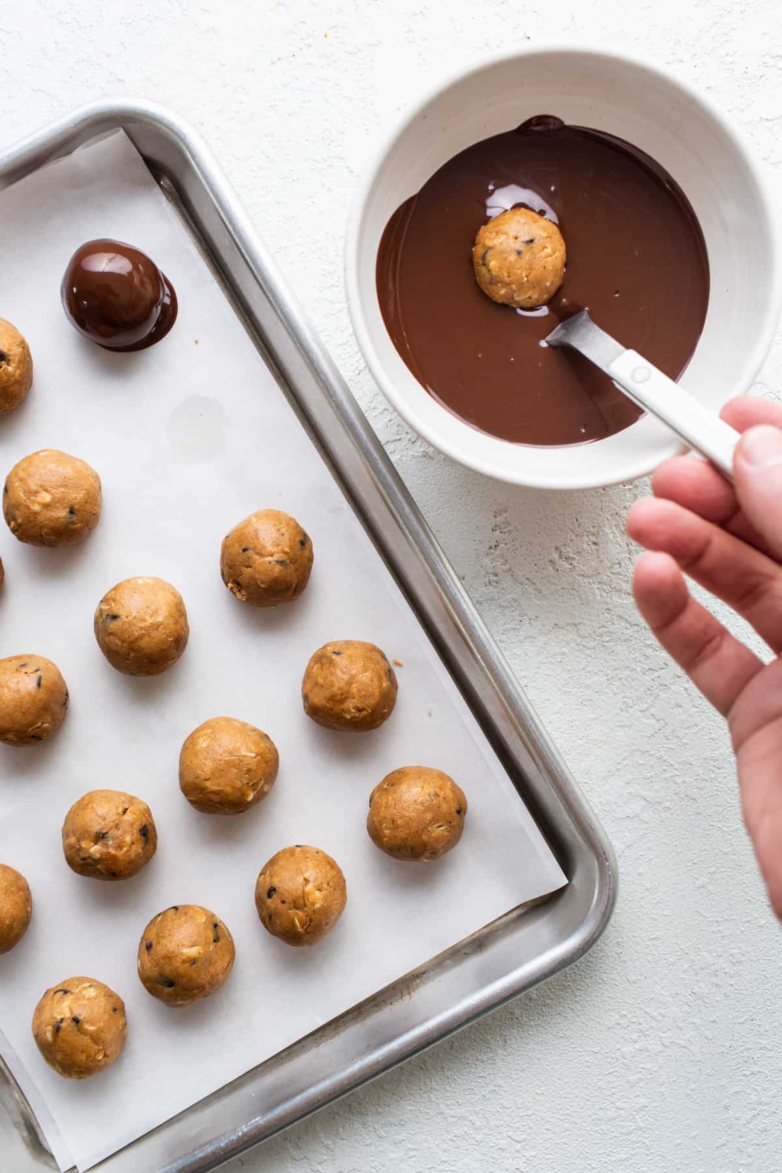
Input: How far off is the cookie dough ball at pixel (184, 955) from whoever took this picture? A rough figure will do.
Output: 480 millimeters
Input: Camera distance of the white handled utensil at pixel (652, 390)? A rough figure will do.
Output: 433 millimeters
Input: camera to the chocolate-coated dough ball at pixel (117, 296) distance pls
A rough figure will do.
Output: 482 millimeters
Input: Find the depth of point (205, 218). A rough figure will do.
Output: 507 millimeters
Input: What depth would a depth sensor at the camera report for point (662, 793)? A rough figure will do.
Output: 516 millimeters
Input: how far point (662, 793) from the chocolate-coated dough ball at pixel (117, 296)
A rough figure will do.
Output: 253 millimeters
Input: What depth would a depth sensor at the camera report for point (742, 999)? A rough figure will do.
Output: 519 millimeters
